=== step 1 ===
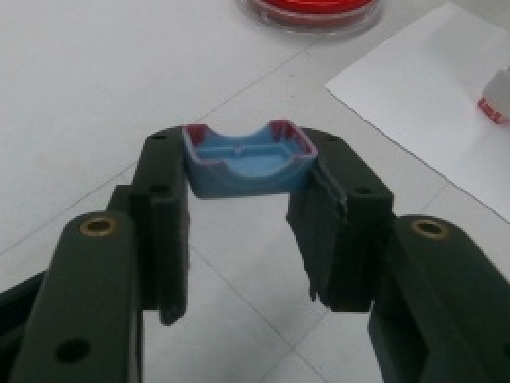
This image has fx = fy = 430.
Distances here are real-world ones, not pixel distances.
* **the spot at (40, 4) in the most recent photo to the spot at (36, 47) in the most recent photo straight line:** 3.7 cm
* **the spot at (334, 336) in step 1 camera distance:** 13.7 cm
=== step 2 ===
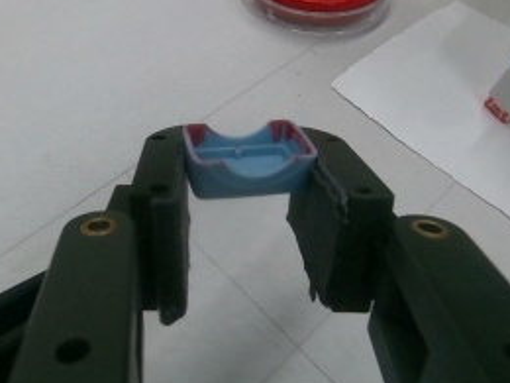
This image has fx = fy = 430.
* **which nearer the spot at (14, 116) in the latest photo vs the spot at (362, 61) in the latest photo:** The spot at (14, 116) in the latest photo
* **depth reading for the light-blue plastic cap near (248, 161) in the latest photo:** 8.2 cm
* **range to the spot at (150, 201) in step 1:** 7.3 cm
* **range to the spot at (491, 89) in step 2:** 19.5 cm
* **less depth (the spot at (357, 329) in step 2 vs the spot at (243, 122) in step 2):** The spot at (357, 329) in step 2
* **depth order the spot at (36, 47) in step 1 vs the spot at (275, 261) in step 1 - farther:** The spot at (36, 47) in step 1
